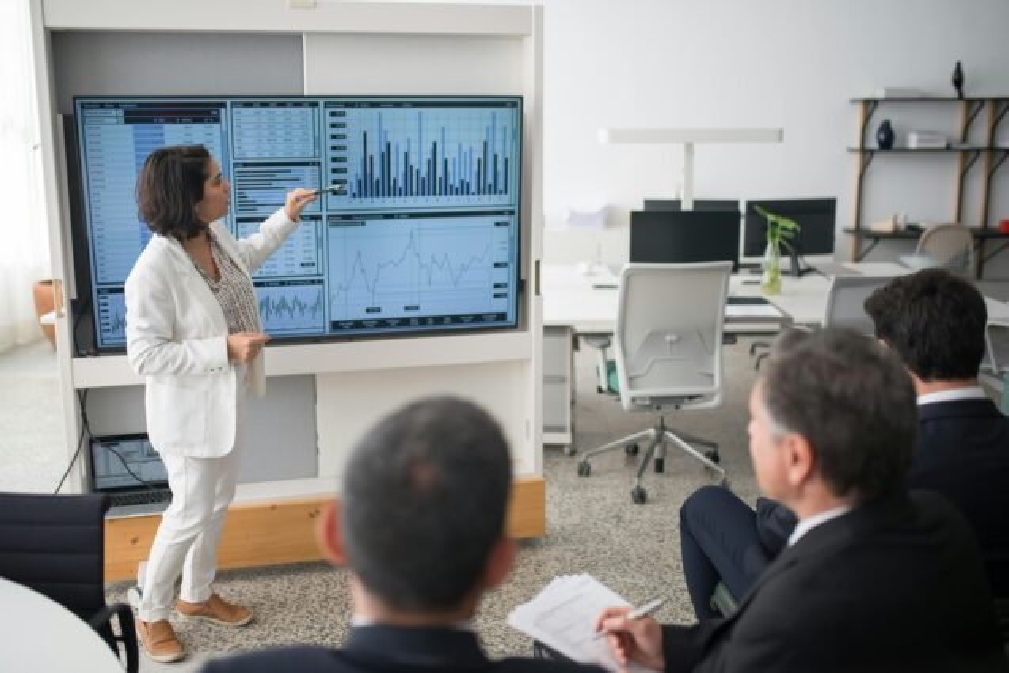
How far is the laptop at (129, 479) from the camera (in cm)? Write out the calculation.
Endpoints: (90, 474), (167, 474)
Physical size ≈ 27.3 cm
Size in the image = 167 − 90 = 77 px
Focal length ≈ 1050 px
Depth = focal length × physical size / size in the image = 1050 × 27.3 / 77 = 372.3 cm
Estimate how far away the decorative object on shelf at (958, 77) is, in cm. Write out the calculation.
Endpoints: (959, 60), (959, 98)
Physical size ≈ 30.1 cm
Size in the image = 98 − 60 = 38 px
Depth = focal length × physical size / size in the image = 1050 × 30.1 / 38 = 831.7 cm
